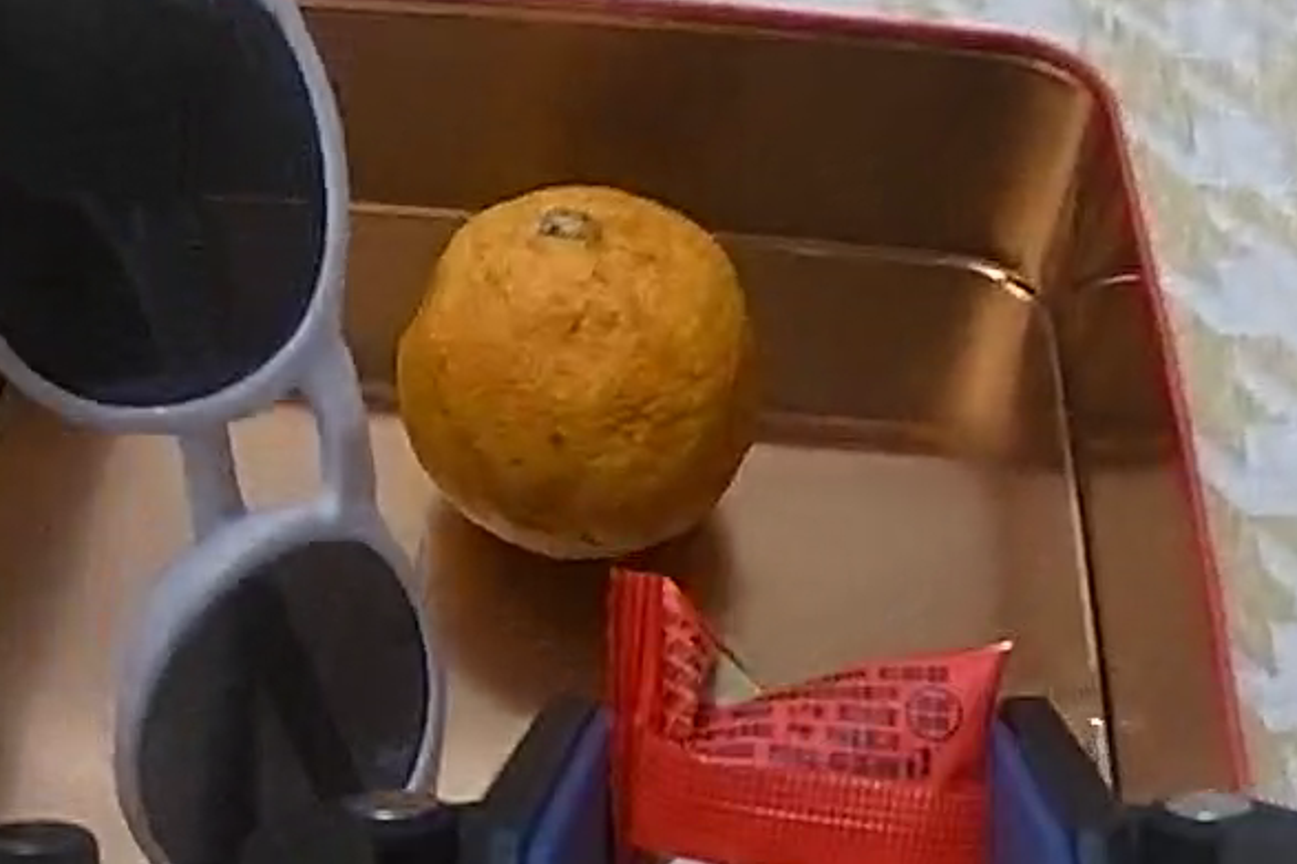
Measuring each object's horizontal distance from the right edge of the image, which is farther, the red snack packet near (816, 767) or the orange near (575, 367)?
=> the orange
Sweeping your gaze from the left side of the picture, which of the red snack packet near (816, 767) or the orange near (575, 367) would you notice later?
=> the red snack packet
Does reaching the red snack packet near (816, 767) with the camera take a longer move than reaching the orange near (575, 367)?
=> no
